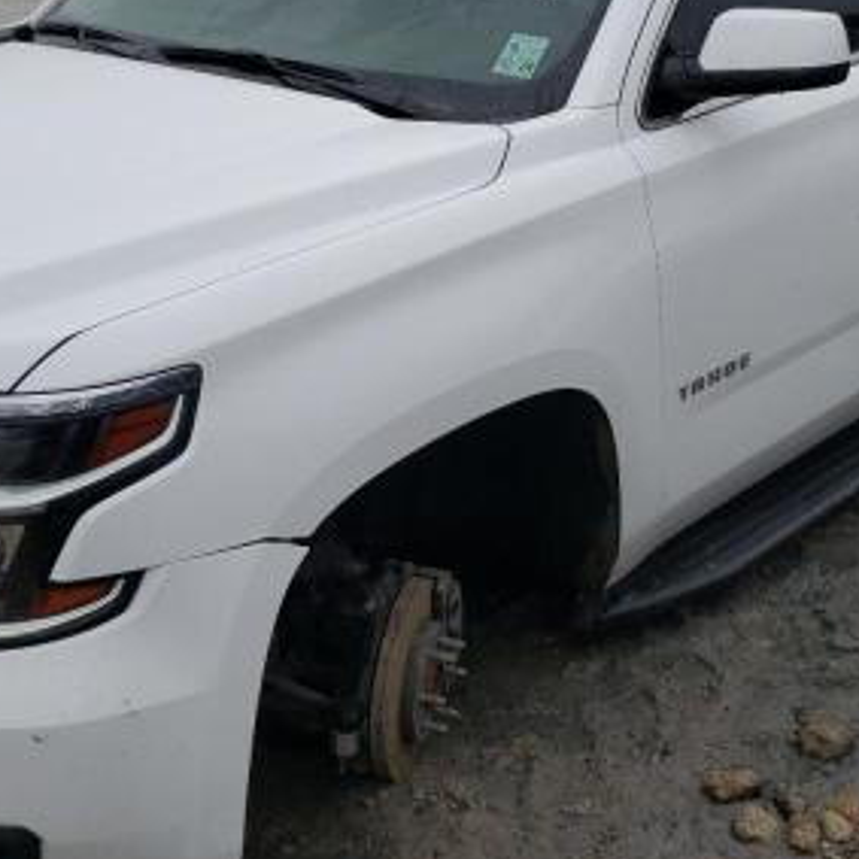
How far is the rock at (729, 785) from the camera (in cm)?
290.8
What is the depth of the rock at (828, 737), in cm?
304.5
